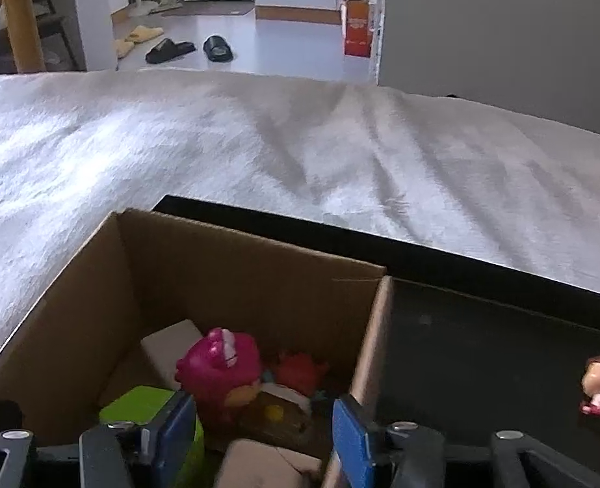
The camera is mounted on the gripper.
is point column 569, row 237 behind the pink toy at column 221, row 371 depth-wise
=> Yep.
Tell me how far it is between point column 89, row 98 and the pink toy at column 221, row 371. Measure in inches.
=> 23.5 inches.
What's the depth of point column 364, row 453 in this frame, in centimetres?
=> 9.2 centimetres.
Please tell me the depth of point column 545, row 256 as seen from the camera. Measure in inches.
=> 15.8 inches.
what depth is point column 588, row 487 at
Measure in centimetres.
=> 6.2 centimetres.
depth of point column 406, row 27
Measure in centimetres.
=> 144.0 centimetres.
